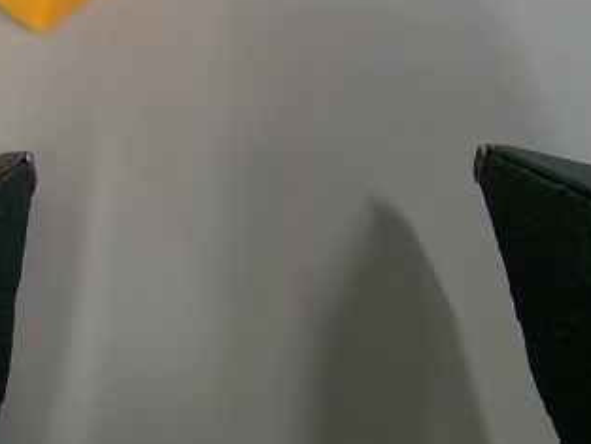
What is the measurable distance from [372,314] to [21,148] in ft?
0.185

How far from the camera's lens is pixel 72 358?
0.093m

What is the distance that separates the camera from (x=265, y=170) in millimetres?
117

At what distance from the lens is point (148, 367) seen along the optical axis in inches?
3.77

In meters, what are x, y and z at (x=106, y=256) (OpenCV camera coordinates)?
(-0.026, 0.005, 0.102)

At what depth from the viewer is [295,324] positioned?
0.105m

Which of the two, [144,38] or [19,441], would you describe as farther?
[144,38]

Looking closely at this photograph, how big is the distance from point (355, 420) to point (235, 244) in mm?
28

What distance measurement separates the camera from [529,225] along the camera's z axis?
9.2 cm

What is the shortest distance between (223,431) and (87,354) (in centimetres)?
1.9

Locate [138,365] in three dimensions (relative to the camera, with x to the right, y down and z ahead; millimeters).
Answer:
(-20, 18, 95)

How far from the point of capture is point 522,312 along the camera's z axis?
0.305 ft

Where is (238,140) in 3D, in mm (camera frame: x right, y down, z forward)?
(-9, -13, 118)

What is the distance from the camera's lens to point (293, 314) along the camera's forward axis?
0.106 m

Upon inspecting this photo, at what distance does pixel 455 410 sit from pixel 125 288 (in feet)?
0.153

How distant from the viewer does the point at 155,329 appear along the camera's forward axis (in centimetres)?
9.9

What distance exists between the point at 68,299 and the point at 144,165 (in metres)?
0.025

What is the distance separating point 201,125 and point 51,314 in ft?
0.129

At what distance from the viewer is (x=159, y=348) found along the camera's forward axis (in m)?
0.097
